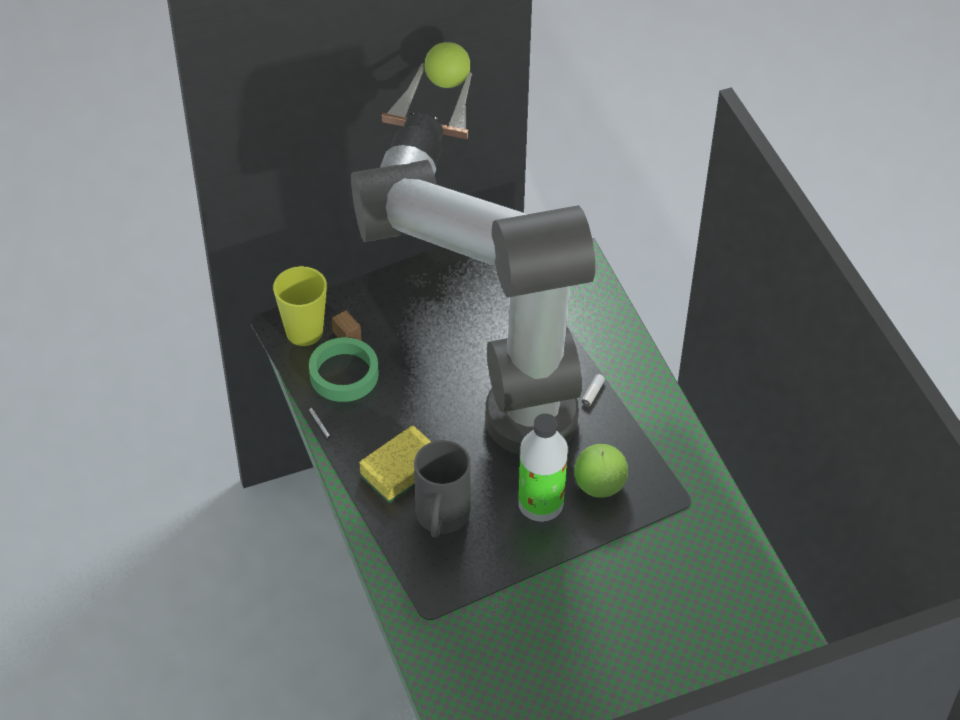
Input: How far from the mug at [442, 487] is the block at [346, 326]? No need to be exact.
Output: 0.4 m
